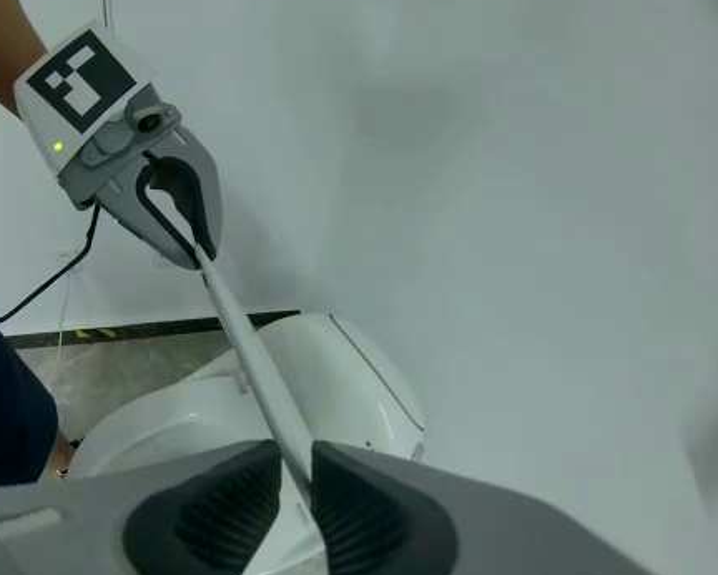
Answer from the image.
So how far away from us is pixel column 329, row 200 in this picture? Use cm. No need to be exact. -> 91
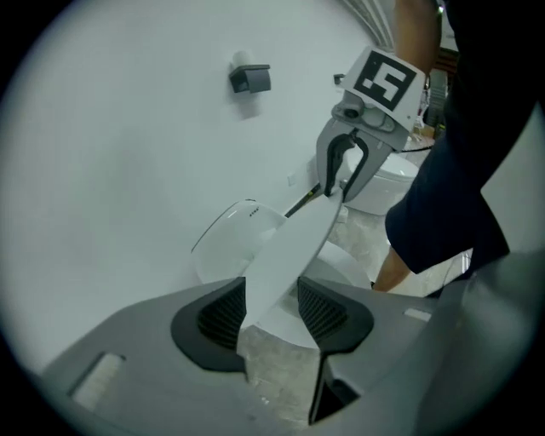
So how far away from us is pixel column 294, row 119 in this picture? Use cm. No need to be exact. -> 77
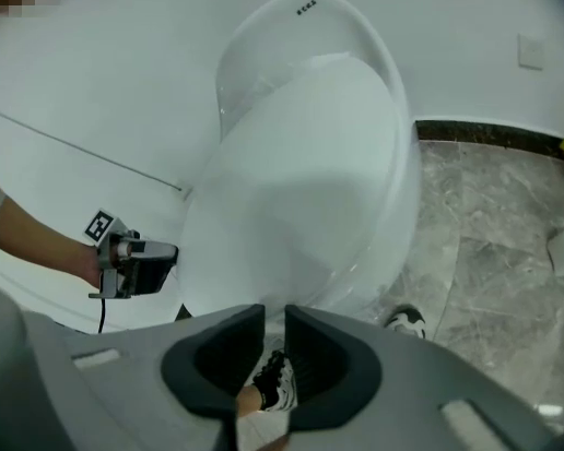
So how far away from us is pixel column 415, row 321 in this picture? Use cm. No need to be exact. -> 29
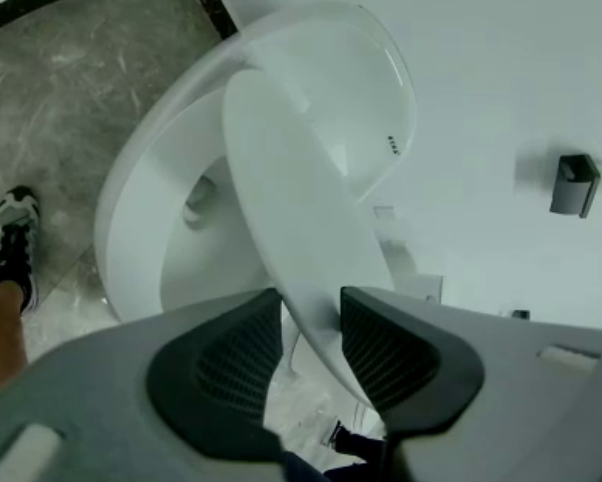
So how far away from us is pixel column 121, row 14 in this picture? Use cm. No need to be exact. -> 37
